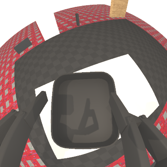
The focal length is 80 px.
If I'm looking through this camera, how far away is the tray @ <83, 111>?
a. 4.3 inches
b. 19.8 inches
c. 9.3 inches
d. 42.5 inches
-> c
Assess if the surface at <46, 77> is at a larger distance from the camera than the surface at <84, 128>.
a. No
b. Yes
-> b
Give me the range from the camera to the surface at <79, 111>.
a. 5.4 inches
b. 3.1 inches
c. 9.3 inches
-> c
